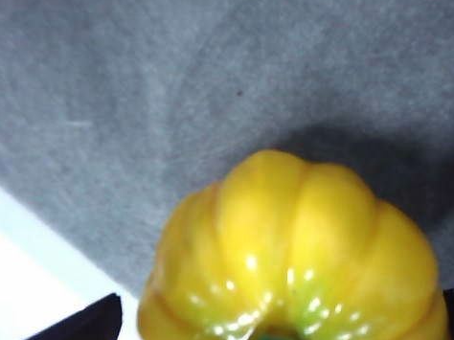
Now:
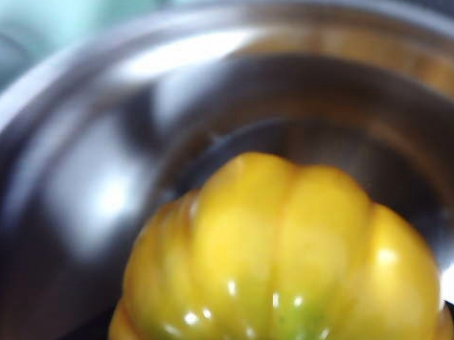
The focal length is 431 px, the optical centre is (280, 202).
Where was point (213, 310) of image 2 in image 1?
moved
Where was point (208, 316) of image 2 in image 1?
moved
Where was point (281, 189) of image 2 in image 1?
moved
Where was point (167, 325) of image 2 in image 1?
moved
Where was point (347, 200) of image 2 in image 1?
moved
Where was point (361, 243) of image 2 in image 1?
moved
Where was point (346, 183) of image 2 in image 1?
moved
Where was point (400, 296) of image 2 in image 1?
moved
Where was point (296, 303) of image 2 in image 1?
moved
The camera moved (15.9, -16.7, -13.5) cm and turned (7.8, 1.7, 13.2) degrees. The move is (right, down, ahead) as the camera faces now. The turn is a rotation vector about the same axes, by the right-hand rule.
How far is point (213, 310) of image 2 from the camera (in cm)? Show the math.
Match in image 1: it moved, so can't triangulate
Depth by eye ≈ 7.4 cm
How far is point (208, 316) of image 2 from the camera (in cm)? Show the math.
Match in image 1: it moved, so can't triangulate
Depth by eye ≈ 7.4 cm
